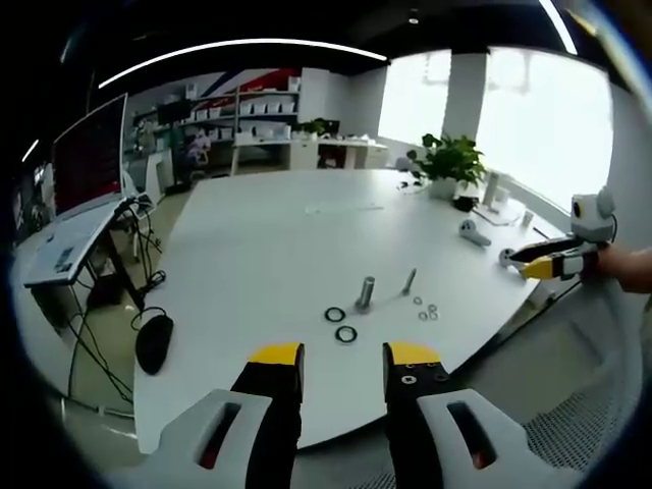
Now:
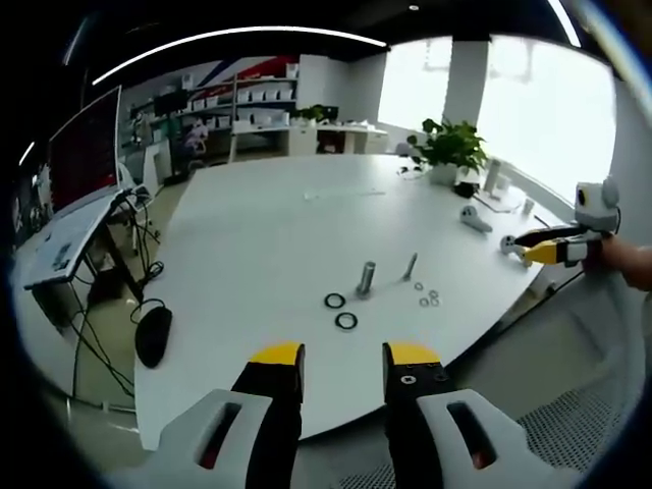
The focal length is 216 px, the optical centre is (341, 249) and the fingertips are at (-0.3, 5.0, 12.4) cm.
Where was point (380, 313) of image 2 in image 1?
[380, 326]
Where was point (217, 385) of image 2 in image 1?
[217, 386]
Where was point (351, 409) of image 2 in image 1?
[352, 417]
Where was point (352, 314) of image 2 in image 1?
[351, 327]
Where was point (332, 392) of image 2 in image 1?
[333, 402]
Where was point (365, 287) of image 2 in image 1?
[364, 302]
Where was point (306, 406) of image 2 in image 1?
[305, 408]
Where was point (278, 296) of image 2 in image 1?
[279, 309]
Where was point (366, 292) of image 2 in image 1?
[365, 307]
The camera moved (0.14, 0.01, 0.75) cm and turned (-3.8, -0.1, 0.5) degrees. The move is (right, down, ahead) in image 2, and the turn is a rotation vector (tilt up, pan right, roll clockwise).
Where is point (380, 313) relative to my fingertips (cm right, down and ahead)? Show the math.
In image 1: (380, 326)
Lens distortion: small
Without the rotation = (380, 326) rotated by (3.8, 0.1, -0.5) degrees = (380, 310)
Disparity in y = 310 - 313 = -3 px, too small to triangulate
Depth ~ 35.1 cm
Right of the camera ~ 6.6 cm
Down from the camera ~ 10.9 cm
Offset = (right, down, depth) - fingertips = (6.6, 10.9, 35.1) - (-0.3, 5.0, 12.4) = (6.9, 5.9, 22.7) cm
Would the fingertips close on that exact spot? no
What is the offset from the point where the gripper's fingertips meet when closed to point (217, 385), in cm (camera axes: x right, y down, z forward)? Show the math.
In image 1: (217, 386)
Lens distortion: too large to triangulate
Depth ~ 21.5 cm
Right of the camera ~ -16.9 cm
Down from the camera ~ 18.6 cm
Offset = (right, down, depth) - fingertips = (-16.9, 18.6, 21.5) - (-0.3, 5.0, 12.4) = (-16.6, 13.6, 9.1) cm
Would the fingertips close on that exact spot? no
